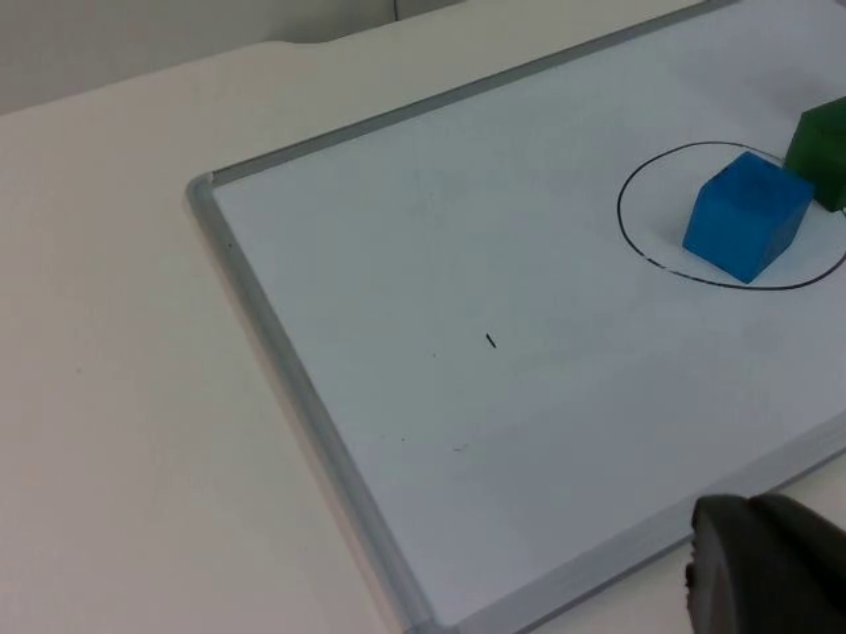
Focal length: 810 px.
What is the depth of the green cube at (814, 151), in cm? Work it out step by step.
Actual size ≈ 5.9 cm
Edge pixels: (814, 108), (814, 200)
Size in pixels = 200 - 108 = 92 px
Depth = focal length × actual size / size in pixels = 810 × 5.9 / 92 = 51.9 cm
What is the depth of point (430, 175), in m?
0.590
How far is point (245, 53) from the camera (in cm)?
70.6
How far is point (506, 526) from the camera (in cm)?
41.1
